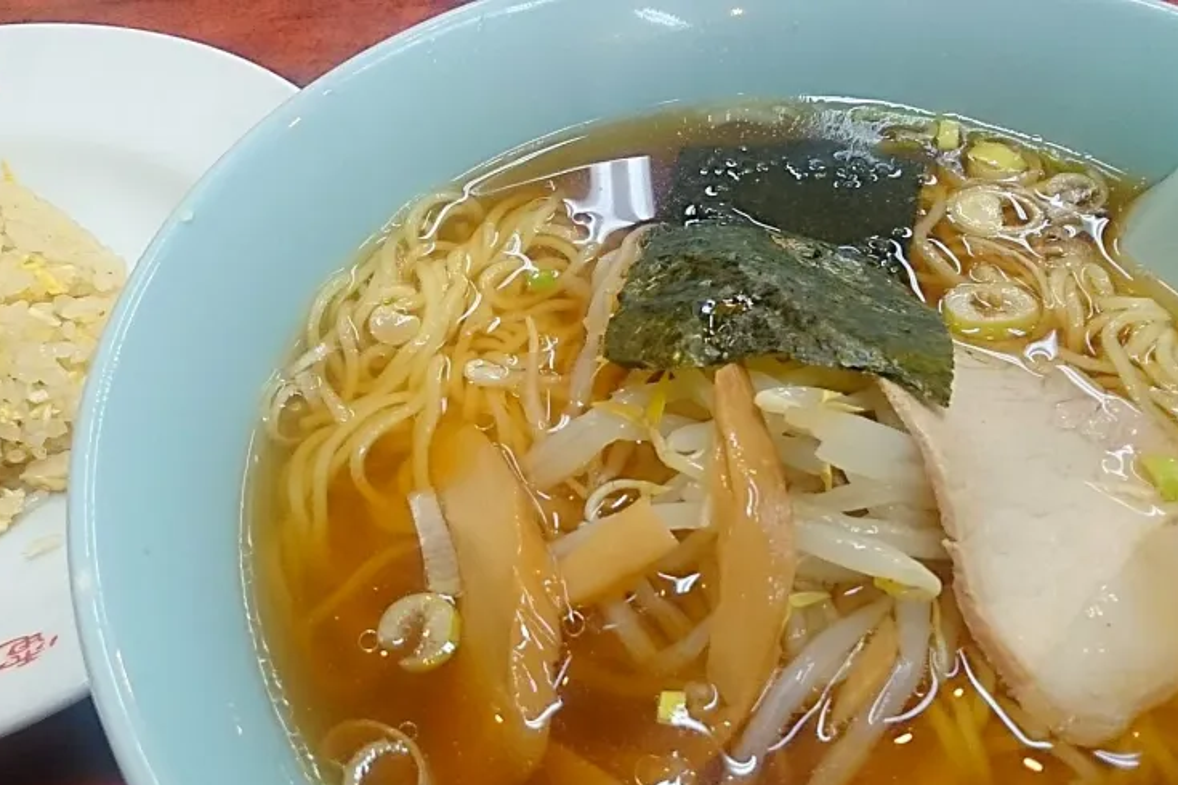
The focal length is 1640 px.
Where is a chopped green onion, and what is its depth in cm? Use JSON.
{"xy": [991, 309], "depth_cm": 29.0}
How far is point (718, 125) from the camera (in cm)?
31.4
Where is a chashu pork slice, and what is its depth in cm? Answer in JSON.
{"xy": [1076, 545], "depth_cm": 24.9}
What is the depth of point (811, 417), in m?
0.249
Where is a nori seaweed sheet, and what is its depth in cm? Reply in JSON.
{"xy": [773, 309], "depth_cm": 25.0}
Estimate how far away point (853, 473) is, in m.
0.251
